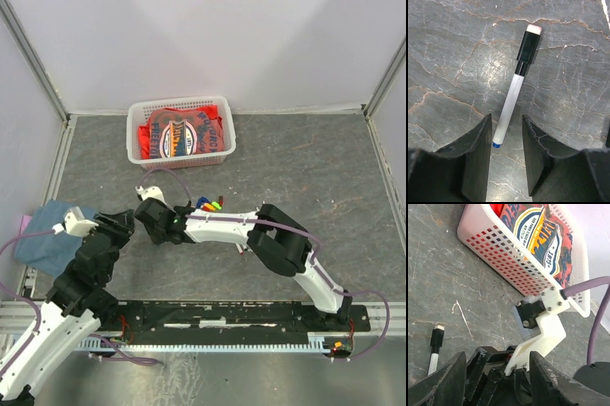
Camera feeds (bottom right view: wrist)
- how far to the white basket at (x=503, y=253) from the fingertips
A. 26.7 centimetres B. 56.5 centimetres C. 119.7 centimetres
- A
